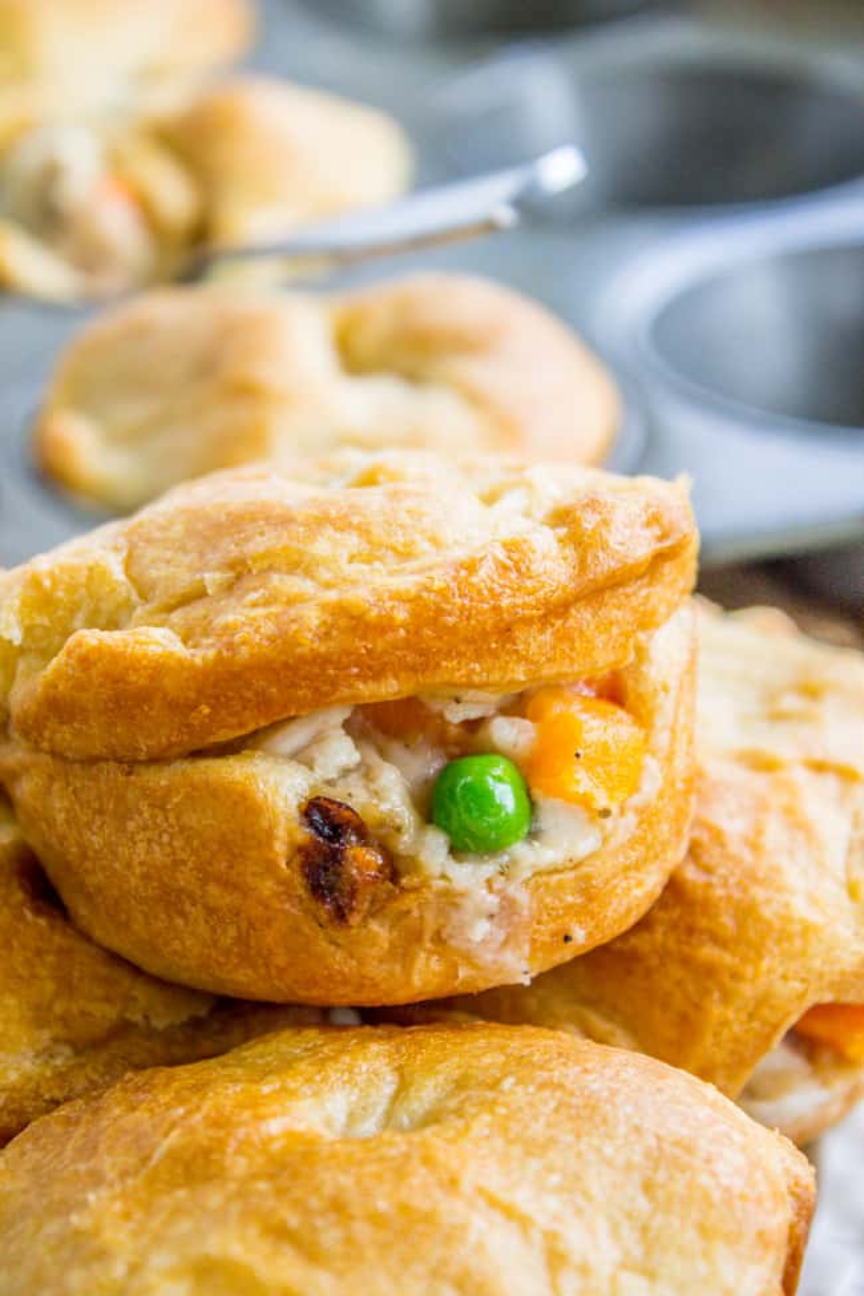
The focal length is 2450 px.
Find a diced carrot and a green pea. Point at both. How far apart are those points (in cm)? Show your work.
Diced carrot: pixel (584, 749), depth ~ 20.3 cm
Green pea: pixel (481, 804), depth ~ 19.8 cm
Difference across the image ~ 1.0 cm
Depth difference = 20.3 - 19.8 = 0.5 cm
Distance = sqrt(difference across the image**2 + depth difference**2) = sqrt(1.0**2 + 0.5**2) = 1.1 cm
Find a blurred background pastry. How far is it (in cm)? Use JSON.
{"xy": [314, 382], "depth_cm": 35.7}
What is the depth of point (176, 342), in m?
0.372
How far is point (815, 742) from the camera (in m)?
0.236
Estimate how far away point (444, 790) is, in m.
0.200
